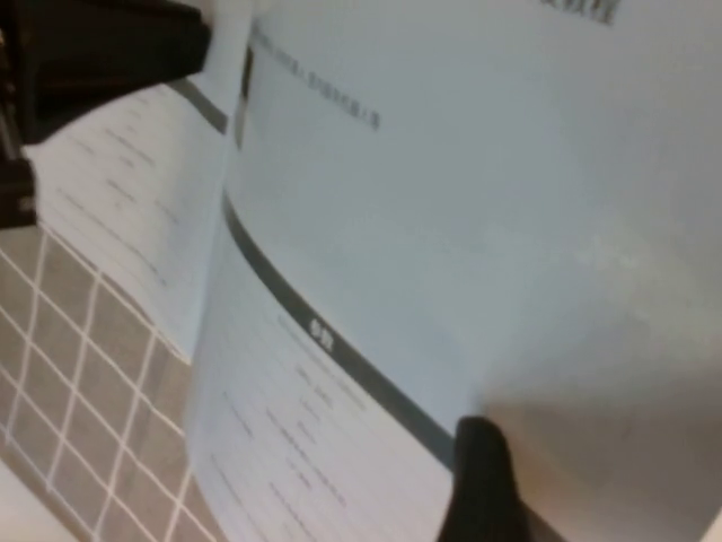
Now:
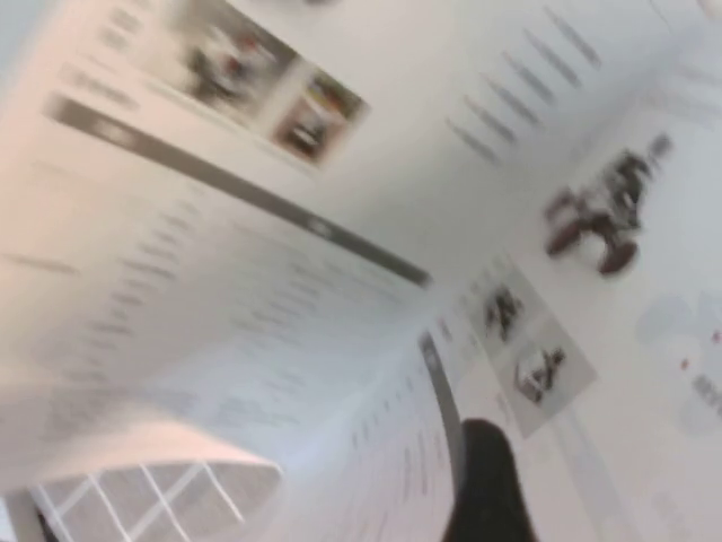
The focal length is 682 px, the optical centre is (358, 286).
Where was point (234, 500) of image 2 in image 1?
[171, 421]
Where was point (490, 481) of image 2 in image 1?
on the gripper
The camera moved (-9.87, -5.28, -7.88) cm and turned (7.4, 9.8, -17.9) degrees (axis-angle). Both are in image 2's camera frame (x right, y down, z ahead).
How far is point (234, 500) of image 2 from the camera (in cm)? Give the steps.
Same point in image 1: (171, 421)
Lens distortion: small
Corrected for the turn = (171, 421) rotated by (-7.4, -9.8, 17.9) degrees = (-20, 436)
Shift in x = -20 - 234 = -254 px
Pixels from centre = -20 - 358 = -378 px
Depth = (focal length · move right - pixels from centre · move ahead) / shift = (682 · (-9.87) - (-378) · (-7.88)) / (-254) = (-6731.34 - 2978.64) / (-254) = -9709.98 / (-254) = 38.2 cm
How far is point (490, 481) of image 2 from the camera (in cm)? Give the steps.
Same point in image 1: it moves with the camera, so can't triangulate
Depth by eye ≈ 9.4 cm
